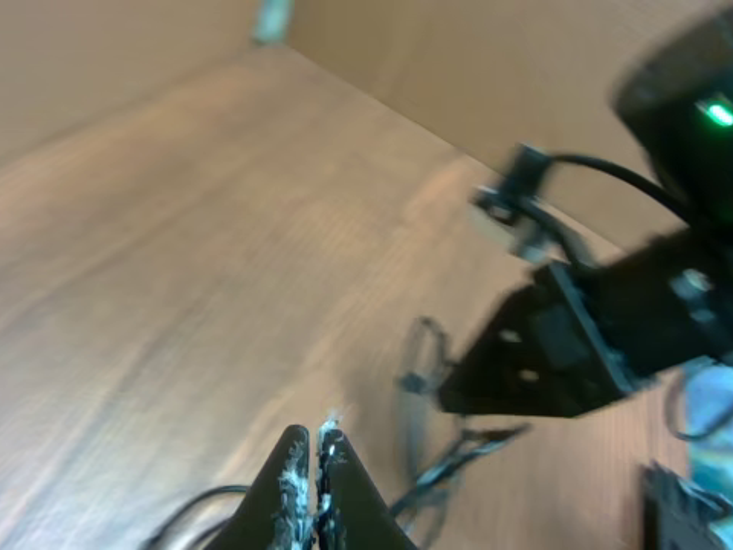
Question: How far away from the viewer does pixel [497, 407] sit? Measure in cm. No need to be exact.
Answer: Roughly 27cm

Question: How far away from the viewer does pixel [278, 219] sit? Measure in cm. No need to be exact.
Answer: Roughly 59cm

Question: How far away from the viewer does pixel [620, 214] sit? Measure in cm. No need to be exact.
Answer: Roughly 83cm

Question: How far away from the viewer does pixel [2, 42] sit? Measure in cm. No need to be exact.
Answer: Roughly 42cm

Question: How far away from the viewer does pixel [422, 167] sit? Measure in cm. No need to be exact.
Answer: Roughly 79cm

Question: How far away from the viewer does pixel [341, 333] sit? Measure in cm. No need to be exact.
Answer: Roughly 52cm

